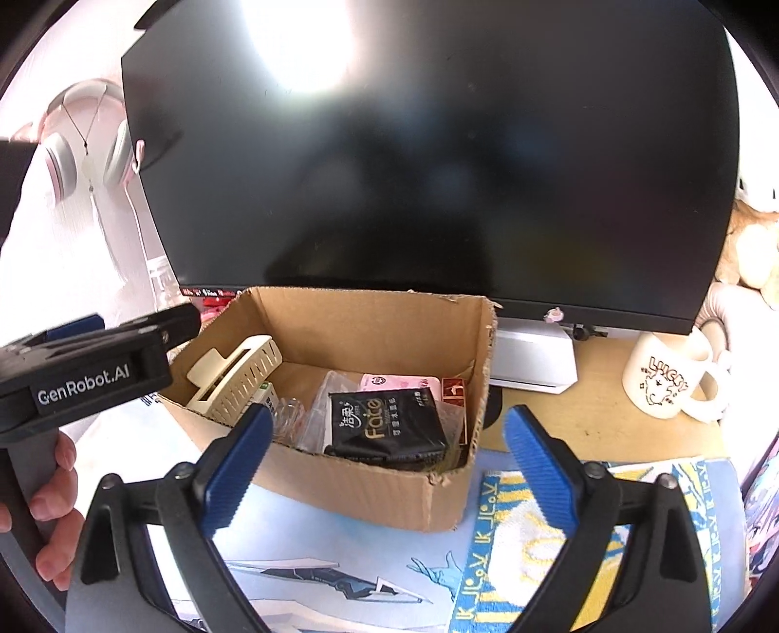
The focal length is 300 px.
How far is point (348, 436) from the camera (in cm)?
14.7
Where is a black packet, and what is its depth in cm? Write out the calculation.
Position in the image: (393, 429)
Edges: (332, 433), (442, 427)
Apparent size = √((442 - 332)² + (433 - 427)²) = 110 px
Real size ≈ 5.9 cm
Distance from the camera = focal length · real size / apparent size = 300 · 5.9 / 110 = 16.1 cm
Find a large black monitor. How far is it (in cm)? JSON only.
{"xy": [536, 157], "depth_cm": 15.7}
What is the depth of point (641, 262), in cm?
17.1
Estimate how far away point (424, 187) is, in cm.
19.4
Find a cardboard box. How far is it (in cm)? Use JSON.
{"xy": [355, 332], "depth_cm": 28.1}
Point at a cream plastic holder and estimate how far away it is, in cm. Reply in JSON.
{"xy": [228, 383], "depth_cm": 20.4}
